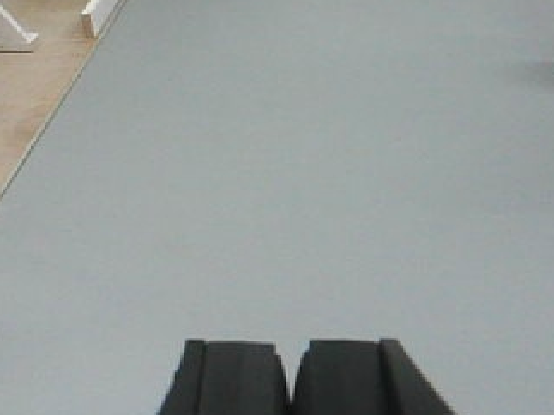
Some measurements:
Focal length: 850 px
I'd like the distance from the camera to the spot at (30, 11). (in feet) It's about 9 ft away.
Tell me the distance from the viewpoint to the spot at (141, 66). (in feet) I'd say 8 ft.
Check if the spot at (259, 275) is closer to camera than the spot at (107, 74). yes
Depth reading at the spot at (24, 151), in feet? The spot at (24, 151) sits about 7 ft away.
Please give distance of the spot at (107, 74) from the spot at (30, 11). (in feet) Around 2 ft, point to point.
Checking: how far is the spot at (213, 336) from my camera right now, in feet? About 5 ft from the camera.
Depth of the spot at (340, 74) from the viewer, in feet? Its depth is about 8 ft.
